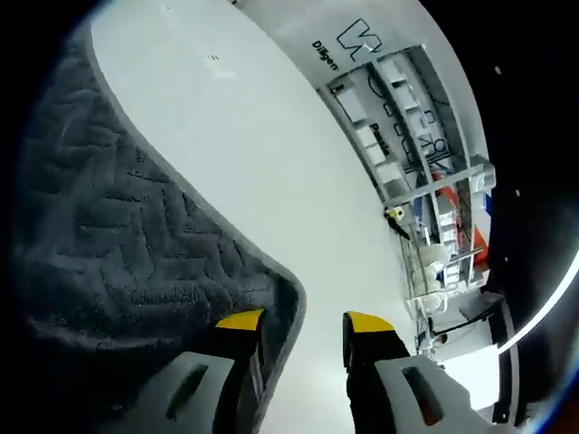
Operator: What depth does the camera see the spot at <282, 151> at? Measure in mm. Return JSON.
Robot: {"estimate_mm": 233}
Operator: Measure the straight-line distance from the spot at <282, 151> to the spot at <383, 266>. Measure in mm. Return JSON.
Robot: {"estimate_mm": 399}
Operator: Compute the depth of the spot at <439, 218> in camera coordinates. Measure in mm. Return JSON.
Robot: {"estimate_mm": 2018}
